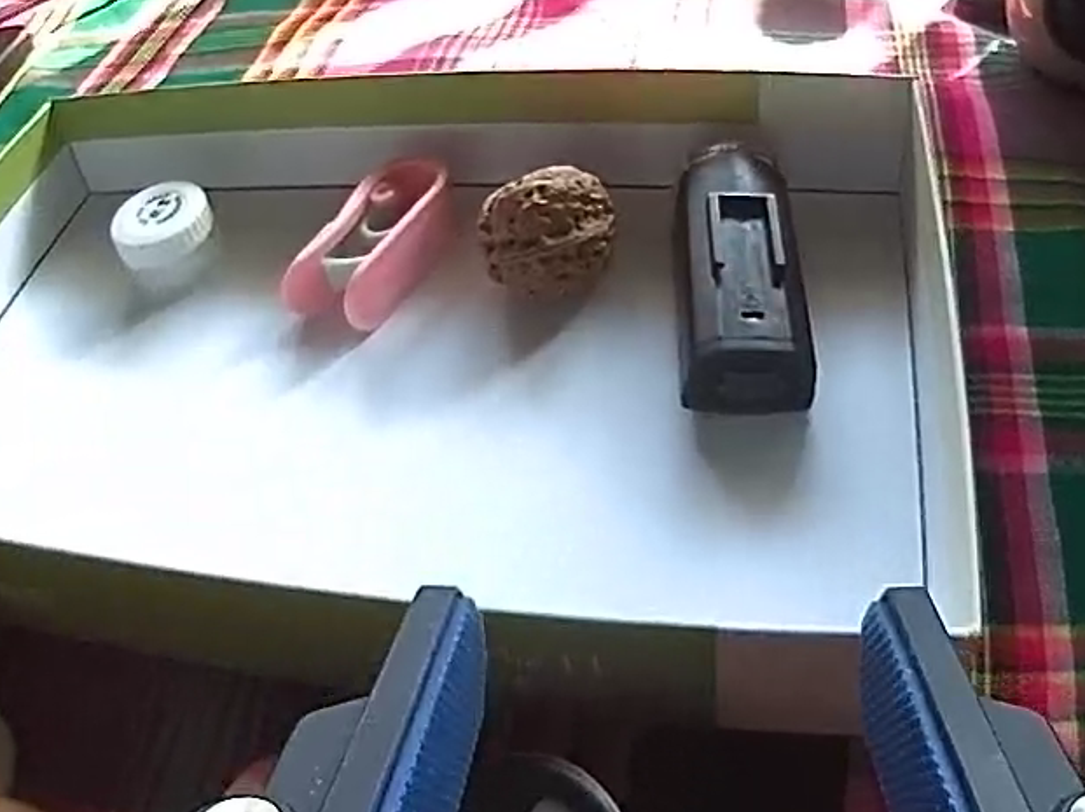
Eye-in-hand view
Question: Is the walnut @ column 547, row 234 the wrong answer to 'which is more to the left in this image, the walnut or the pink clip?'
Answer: yes

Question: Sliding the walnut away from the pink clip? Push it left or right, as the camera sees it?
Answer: right

